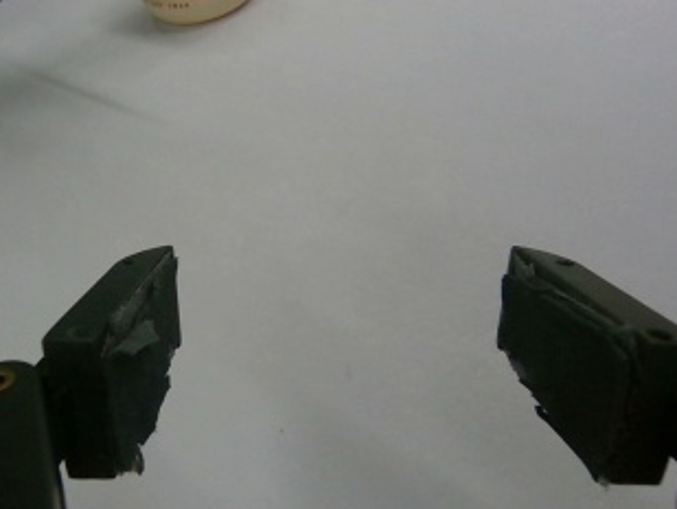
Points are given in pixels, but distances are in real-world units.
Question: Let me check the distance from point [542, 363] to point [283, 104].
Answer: 247 mm.

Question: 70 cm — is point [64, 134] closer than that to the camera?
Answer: Yes.

